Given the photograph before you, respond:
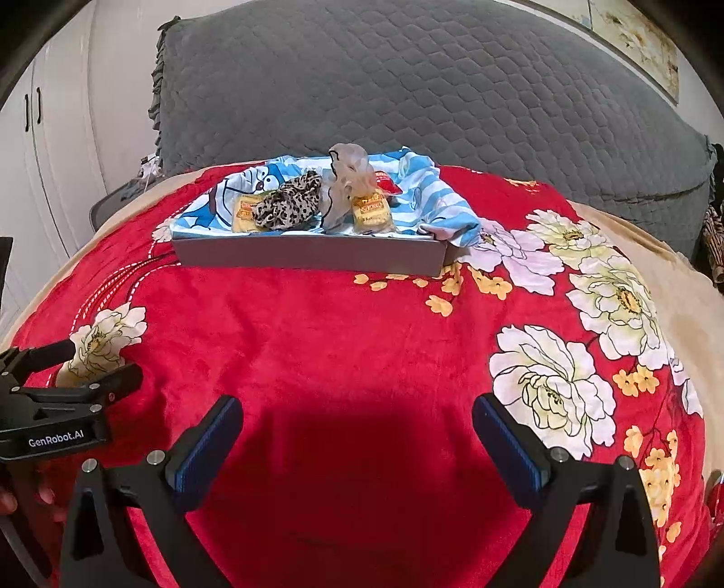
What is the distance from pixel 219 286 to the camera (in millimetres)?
247

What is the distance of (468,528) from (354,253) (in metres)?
0.227

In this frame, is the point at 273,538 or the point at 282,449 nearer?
the point at 273,538

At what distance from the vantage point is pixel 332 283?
0.803 feet

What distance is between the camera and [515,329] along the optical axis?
186mm

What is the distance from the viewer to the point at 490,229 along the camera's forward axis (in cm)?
31.0

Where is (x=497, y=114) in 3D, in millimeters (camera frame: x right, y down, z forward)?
(330, -485, 478)

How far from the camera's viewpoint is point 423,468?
128 mm

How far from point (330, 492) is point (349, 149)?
323mm

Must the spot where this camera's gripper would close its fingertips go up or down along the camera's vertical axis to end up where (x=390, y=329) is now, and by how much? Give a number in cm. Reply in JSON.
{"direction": "up", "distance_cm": 2.7}

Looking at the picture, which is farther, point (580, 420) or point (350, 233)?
point (350, 233)

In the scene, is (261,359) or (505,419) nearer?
(505,419)

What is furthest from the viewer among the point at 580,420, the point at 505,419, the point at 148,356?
the point at 148,356

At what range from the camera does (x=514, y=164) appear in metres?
0.543

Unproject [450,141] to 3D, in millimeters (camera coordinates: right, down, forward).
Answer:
(217, -417, 546)

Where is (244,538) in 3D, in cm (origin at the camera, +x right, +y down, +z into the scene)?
(-5.8, 11.2, 9.7)

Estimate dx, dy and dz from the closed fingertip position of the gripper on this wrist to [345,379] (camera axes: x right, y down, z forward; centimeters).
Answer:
(-1.0, 0.3, 4.2)

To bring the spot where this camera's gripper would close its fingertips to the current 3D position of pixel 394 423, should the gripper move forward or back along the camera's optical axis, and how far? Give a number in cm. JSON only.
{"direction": "forward", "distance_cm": 1.9}

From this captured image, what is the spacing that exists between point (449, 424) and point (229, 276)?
0.788ft

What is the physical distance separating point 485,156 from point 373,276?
0.548 meters

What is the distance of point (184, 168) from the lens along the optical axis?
0.638 metres

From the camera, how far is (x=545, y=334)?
0.593 ft

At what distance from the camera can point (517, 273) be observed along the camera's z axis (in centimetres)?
23.2

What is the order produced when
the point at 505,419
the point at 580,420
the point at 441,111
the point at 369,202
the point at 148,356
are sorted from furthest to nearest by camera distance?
the point at 441,111, the point at 369,202, the point at 148,356, the point at 580,420, the point at 505,419

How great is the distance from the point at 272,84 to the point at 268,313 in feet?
2.160

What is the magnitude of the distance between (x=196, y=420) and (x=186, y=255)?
0.677ft

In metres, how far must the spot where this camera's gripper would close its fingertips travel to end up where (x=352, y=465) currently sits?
0.042
